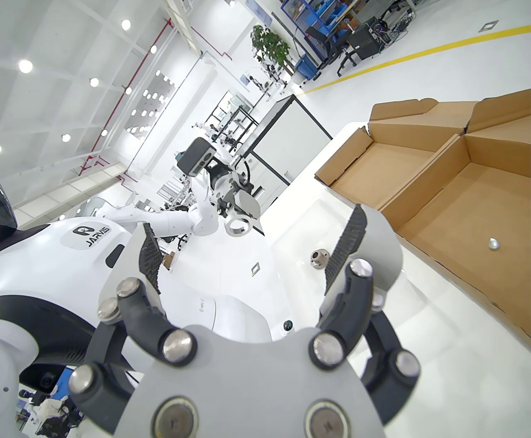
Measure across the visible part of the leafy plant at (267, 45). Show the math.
Physical size ≈ 75.0 cm
Edges: (251, 40), (288, 53)
Size in pixels = √((288 - 251)² + (53 - 40)²) = 39 px
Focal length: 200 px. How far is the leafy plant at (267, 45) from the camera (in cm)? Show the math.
Depth = focal length · physical size / size in pixels = 200 · 75.0 / 39 = 384.6 cm
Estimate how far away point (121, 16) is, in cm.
357.6
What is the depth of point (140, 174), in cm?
589.4
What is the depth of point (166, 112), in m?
5.49
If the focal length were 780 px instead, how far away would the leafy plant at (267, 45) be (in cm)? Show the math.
Depth = focal length · physical size / size in pixels = 780 · 75.0 / 39 = 1500.0 cm
